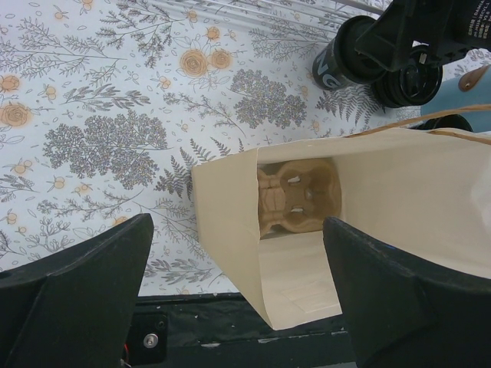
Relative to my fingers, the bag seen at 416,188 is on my right.
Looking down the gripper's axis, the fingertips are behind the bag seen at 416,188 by 120 mm.
